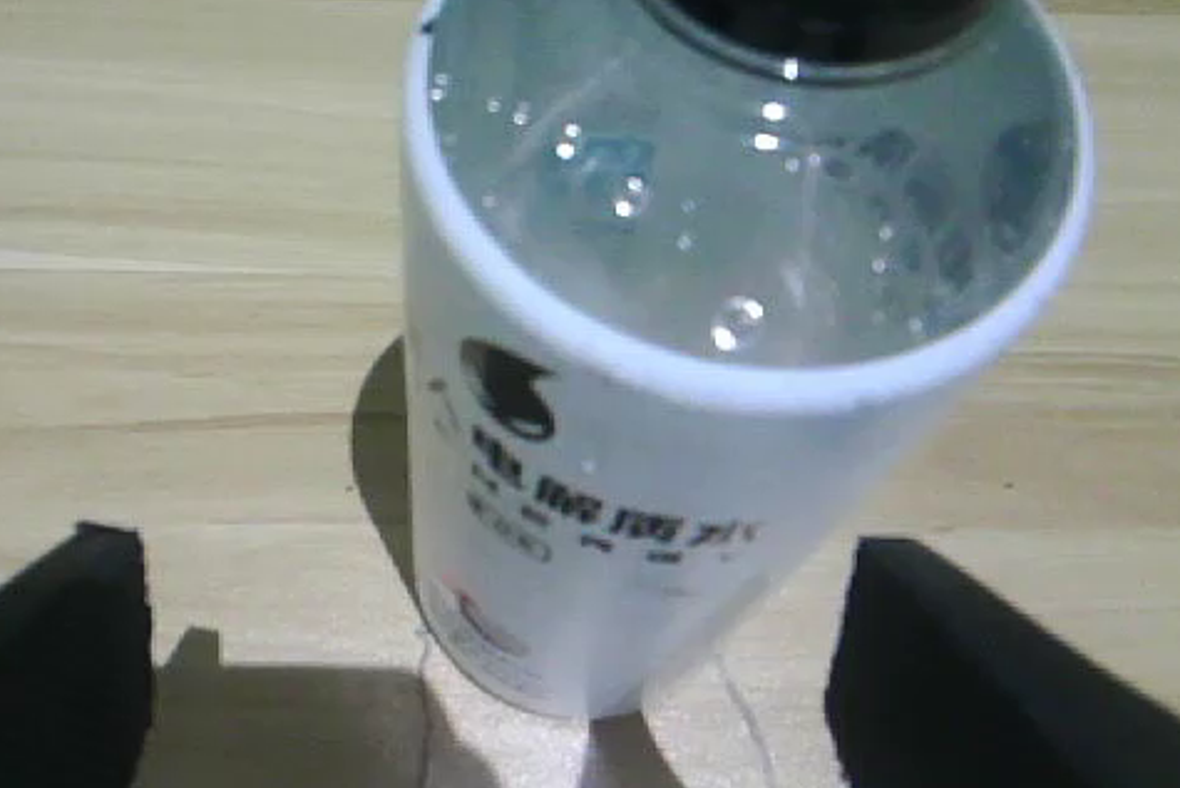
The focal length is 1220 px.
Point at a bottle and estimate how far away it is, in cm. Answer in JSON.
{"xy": [746, 132], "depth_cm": 9.7}
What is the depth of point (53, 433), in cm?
25.8
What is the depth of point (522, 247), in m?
0.104
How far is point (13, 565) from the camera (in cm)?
24.4
